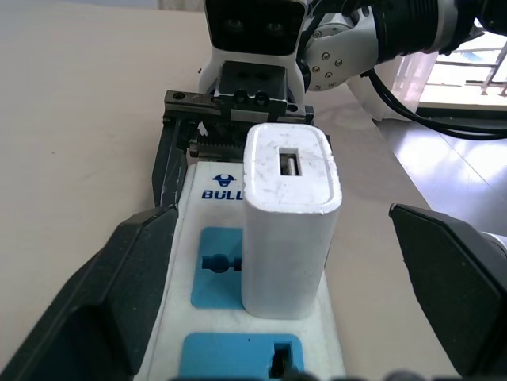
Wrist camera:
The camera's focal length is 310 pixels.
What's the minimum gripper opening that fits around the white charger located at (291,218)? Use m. 0.025 m
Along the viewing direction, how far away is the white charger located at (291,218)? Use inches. I'd estimate 3.3 in.
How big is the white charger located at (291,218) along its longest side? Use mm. It measures roughly 67 mm.
